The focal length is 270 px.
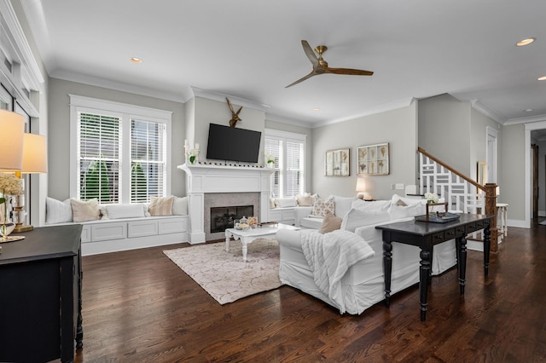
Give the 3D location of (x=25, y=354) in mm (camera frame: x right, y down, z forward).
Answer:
(-1202, 838, 1310)

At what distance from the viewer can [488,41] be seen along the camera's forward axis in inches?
135

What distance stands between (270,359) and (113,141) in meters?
4.81

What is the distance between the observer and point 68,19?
3.08 m

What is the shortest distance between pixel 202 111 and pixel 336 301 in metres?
4.44

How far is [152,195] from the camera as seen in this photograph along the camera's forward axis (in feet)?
18.0

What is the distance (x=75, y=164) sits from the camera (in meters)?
4.71

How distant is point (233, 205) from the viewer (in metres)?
5.89

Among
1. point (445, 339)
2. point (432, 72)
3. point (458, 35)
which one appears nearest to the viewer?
point (445, 339)

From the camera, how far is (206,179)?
18.0ft

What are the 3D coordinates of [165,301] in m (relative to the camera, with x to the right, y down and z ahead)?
(-1.10, 1.23, 2.76)

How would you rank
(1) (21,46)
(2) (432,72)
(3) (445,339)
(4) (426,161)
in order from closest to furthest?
(3) (445,339) < (1) (21,46) < (2) (432,72) < (4) (426,161)

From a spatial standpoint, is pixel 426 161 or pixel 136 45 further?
pixel 426 161

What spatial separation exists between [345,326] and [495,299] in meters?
1.78

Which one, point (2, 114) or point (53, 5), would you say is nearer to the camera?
point (2, 114)

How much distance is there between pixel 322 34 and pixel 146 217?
426 centimetres

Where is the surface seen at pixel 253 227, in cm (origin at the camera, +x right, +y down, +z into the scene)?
(-31, 75, 443)

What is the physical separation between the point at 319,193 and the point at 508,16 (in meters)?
5.55

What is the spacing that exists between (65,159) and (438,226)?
222 inches

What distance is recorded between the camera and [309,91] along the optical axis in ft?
17.9

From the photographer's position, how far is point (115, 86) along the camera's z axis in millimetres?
5016

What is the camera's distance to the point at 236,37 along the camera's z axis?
345 cm

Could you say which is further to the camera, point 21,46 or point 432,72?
point 432,72
